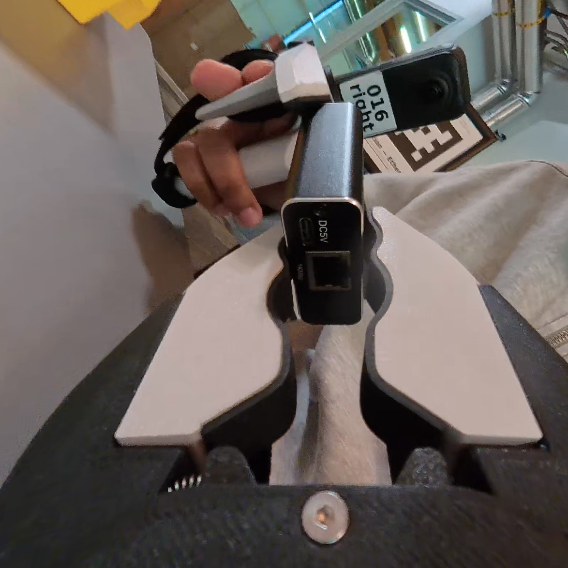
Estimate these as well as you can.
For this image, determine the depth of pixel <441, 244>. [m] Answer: 0.324 metres from the camera.
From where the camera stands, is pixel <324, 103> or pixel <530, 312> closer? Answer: Pixel <324, 103> is in front.
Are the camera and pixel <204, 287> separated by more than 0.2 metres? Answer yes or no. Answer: no
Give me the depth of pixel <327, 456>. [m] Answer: Maybe 0.258 metres.
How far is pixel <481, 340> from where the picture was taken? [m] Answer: That's 0.077 metres.
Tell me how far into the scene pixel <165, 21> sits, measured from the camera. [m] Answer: It's about 3.646 metres away.
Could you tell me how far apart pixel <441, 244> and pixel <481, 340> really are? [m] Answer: Approximately 0.269 metres.
